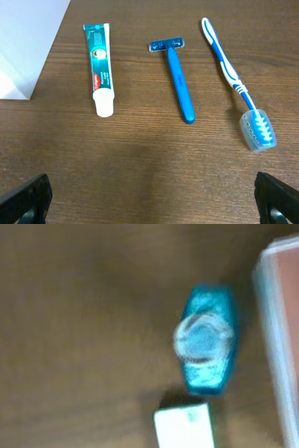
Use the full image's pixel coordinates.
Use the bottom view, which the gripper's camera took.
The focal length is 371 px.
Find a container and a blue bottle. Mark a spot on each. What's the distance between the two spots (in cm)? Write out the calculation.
Container: at (283, 367), depth ≈ 29.3 cm
Blue bottle: at (205, 341), depth ≈ 21.3 cm
Difference across the image ≈ 6.6 cm
Depth difference = 29.3 - 21.3 = 8.0 cm
Distance = √(difference across the image² + depth difference²) = √(6.6² + 8.0²) = 10.4 cm
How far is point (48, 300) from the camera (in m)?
0.40
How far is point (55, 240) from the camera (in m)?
0.39
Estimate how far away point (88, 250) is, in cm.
38.6
